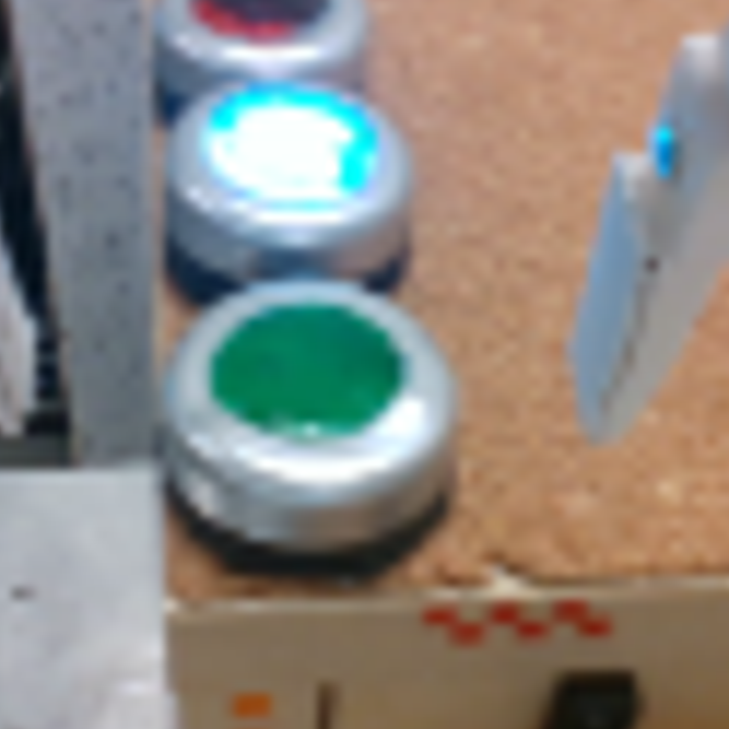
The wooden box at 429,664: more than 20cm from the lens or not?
yes

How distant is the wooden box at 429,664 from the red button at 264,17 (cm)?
Estimated: 20.6cm.

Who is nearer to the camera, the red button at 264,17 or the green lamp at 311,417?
The nearer one is the green lamp.

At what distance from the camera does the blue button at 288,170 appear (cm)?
It's about 32.2cm away.

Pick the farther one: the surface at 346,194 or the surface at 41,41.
The surface at 41,41 is farther.

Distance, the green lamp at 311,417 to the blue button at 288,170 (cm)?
Just about 8.1cm.

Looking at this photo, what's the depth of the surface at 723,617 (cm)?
Close to 31.0cm.

